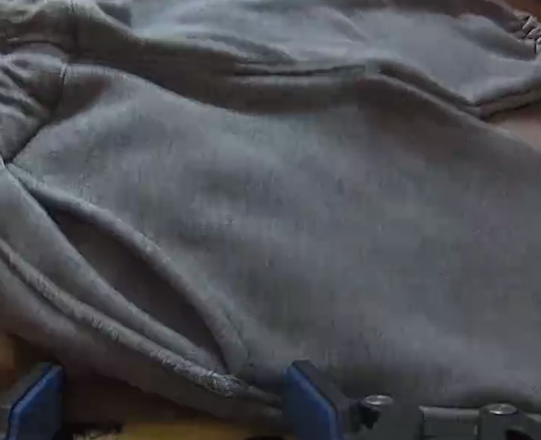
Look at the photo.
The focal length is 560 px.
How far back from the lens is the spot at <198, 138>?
Looks like 202 millimeters.

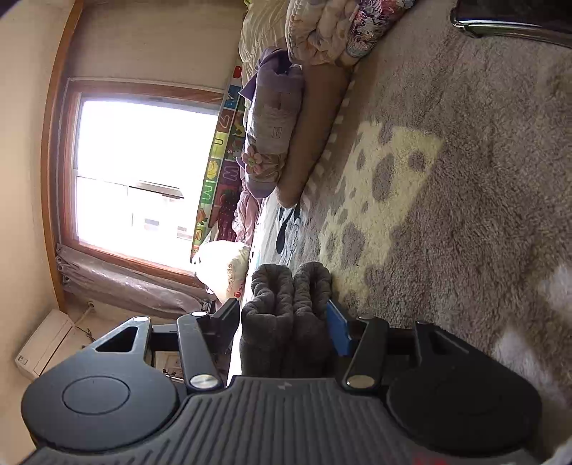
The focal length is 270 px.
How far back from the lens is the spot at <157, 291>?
Looks like 2044 millimeters.

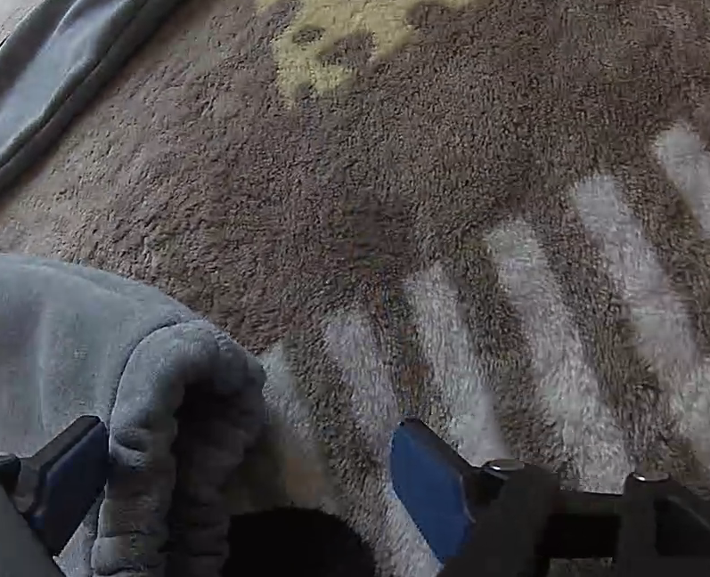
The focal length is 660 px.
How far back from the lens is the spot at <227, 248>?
Looks like 202 millimeters.

